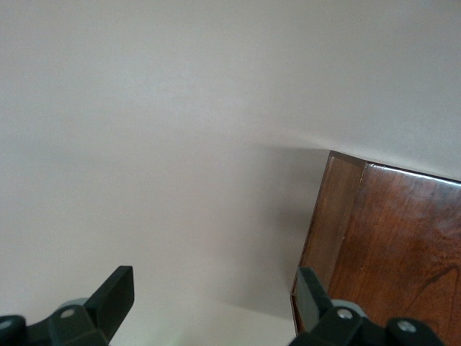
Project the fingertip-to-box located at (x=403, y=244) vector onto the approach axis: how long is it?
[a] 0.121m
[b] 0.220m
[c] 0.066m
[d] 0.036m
b
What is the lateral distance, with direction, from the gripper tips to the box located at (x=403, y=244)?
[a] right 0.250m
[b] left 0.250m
a
